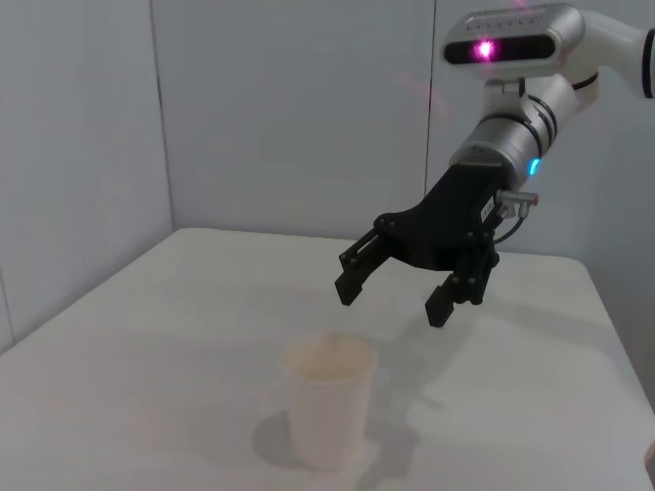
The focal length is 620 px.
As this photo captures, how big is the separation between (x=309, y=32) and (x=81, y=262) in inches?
16.54

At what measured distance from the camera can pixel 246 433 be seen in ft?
1.641

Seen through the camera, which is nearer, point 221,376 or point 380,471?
point 380,471

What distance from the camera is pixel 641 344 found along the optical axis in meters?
0.923

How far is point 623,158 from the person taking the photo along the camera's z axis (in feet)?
2.720

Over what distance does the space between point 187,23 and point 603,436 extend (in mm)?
717

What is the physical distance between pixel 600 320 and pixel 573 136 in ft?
0.854

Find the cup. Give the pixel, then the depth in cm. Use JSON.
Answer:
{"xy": [328, 404], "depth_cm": 42.9}

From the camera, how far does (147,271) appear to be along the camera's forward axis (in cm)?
80.6

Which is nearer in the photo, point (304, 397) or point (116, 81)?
point (304, 397)

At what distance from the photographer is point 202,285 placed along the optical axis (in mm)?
770

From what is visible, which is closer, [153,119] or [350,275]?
[350,275]

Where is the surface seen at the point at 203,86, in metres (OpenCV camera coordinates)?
(-0.168, -0.232, 0.897)

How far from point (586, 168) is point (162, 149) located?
23.68 inches

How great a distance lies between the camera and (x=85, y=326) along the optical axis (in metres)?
0.663

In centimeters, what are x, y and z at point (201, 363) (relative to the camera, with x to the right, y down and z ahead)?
(-11.4, 11.1, 59.8)

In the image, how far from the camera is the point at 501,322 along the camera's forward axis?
0.697 meters

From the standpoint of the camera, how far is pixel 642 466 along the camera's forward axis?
47.8 centimetres
